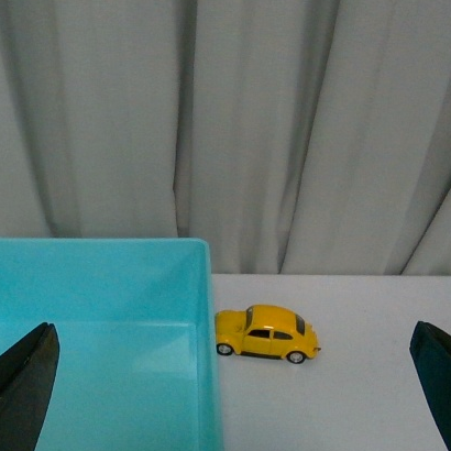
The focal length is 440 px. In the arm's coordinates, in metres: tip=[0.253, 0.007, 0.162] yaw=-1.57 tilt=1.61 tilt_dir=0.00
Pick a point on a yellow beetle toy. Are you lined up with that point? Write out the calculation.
Yellow beetle toy: at (266, 334)
Going straight down, the gripper lands: below the image
Offset right in the image ≈ 0.071 m
Offset up in the image ≈ 0.244 m
Image right, in the arm's axes = (cos(yaw), sin(yaw)) = (cos(-1.57), sin(-1.57)) = (0.001, -1.000)
Image up, in the arm's axes = (-sin(yaw), cos(yaw)) = (1.000, 0.001)
Move = offset right × image right + offset up × image up = 0.071 × (0.001, -1.000) + 0.244 × (1.000, 0.001) = (0.244, -0.071) m
Target = tip + move = (0.253, 0.007) + (0.244, -0.071) = (0.497, -0.064) m
Distance to move = √(0.244² + (-0.071)²) = 0.254 m
Lined up (within 0.02 m)? 0.254 ≥ 0.02, so no
